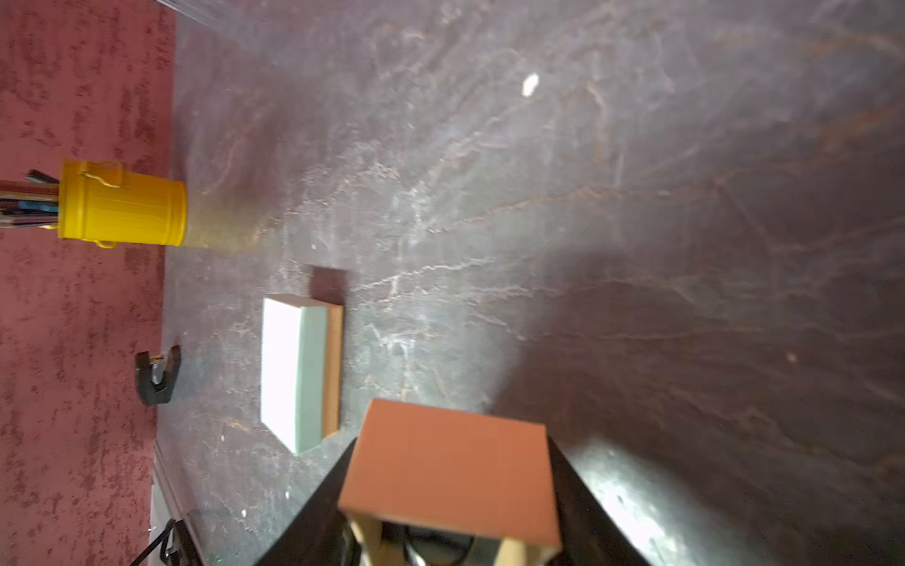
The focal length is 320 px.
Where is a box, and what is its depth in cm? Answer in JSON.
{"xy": [444, 470], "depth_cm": 7.3}
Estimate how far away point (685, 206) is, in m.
0.092
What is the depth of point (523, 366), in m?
0.124
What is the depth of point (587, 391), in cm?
10.9
